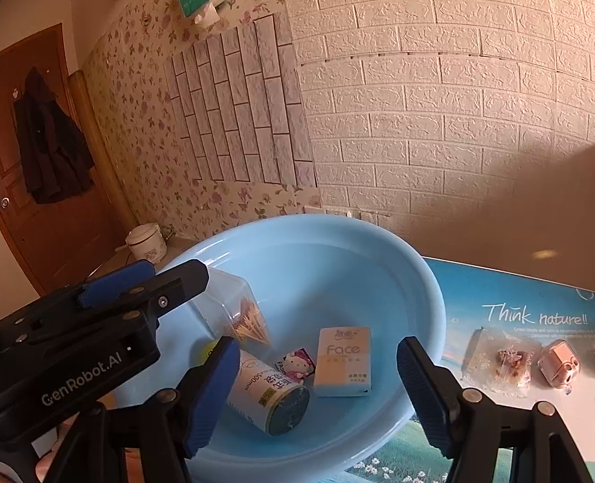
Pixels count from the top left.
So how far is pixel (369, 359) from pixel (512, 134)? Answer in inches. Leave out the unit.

25.5

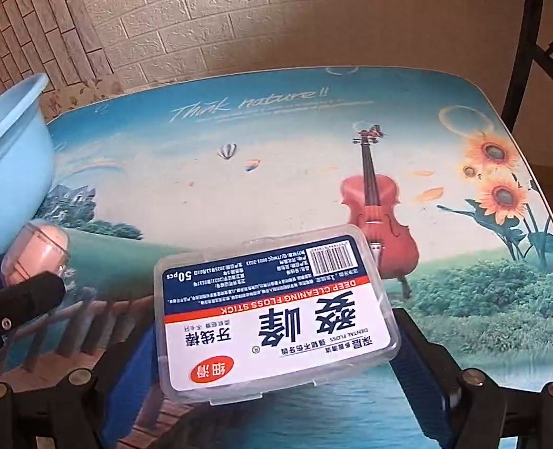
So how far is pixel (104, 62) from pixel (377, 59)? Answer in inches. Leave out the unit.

30.2

